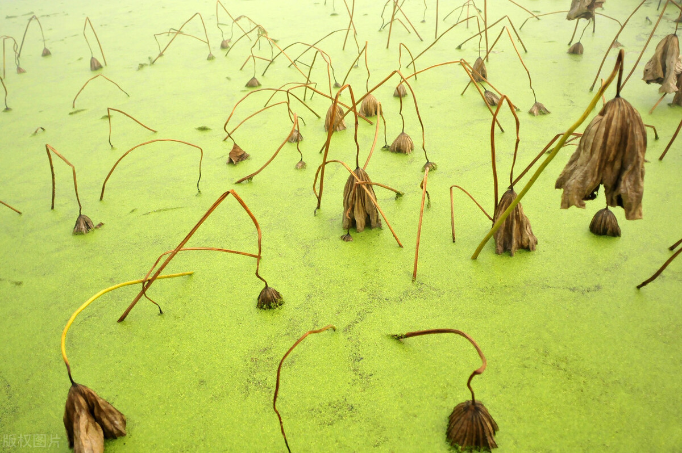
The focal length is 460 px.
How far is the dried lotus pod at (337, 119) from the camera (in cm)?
234.4
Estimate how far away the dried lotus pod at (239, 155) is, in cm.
211.7
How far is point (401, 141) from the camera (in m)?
2.057
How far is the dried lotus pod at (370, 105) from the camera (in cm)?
245.1
